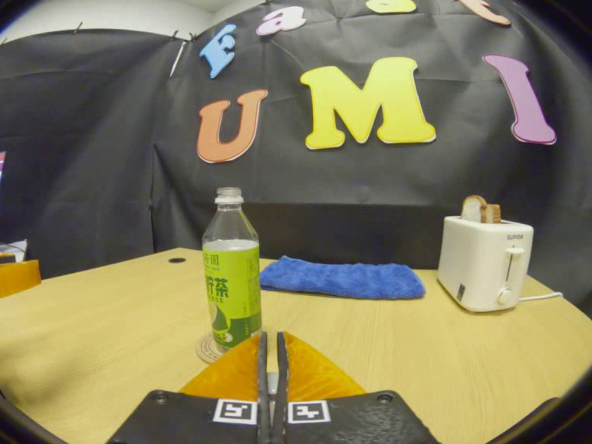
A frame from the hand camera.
the wooden table at x=105, y=344 or the surface at x=332, y=121 nearer camera ... wooden table at x=105, y=344
far object the blue towel at x=343, y=279 vs the surface at x=147, y=195 ... surface at x=147, y=195
the surface at x=348, y=175 observed depth (cm) ... 61.6
the surface at x=350, y=241 depth (cm) ... 62.5
the white toaster at x=485, y=261 depth estimate (cm) ... 29.2
point-to-point distance the bottle at x=231, y=283–the white toaster at x=485, y=261 (cm) ... 36.6
the bottle at x=231, y=283 observed depth (cm) ... 22.2
